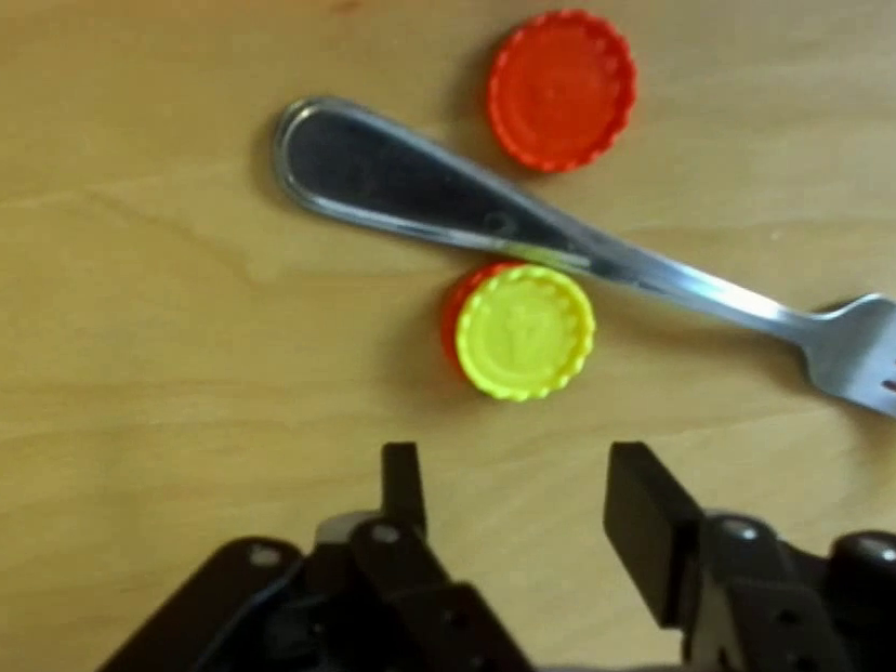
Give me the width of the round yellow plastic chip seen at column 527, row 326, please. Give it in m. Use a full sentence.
The real width of the round yellow plastic chip seen at column 527, row 326 is roughly 0.032 m.
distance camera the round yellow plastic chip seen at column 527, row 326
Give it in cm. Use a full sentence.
The z-distance from the camera to the round yellow plastic chip seen at column 527, row 326 is 18.4 cm.
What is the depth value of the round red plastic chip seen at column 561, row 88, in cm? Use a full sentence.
The camera sees the round red plastic chip seen at column 561, row 88 at a depth of 16.8 cm.
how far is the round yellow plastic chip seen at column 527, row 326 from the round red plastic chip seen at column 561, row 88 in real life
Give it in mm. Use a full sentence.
The 3D distance between the round red plastic chip seen at column 561, row 88 and the round yellow plastic chip seen at column 527, row 326 comes to 52 mm.
